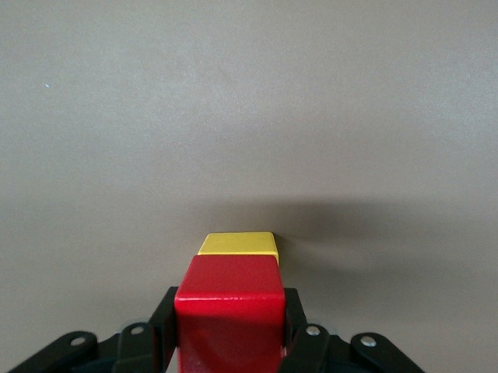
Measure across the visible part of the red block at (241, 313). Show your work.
True size: about 4.7 cm
Edge pixels: (176, 313), (284, 313)
Size in the image = 284 - 176 = 108 px
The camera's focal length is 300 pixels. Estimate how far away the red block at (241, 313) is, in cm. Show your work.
Depth = focal length * true size / size in the image = 300 * 4.7 / 108 = 13.1 cm
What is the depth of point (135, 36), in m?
0.213
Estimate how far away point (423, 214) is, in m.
0.230
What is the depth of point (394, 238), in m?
0.233
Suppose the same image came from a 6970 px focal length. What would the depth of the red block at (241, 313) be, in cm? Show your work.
Depth = focal length * true size / size in the image = 6970 * 4.7 / 108 = 303.3 cm
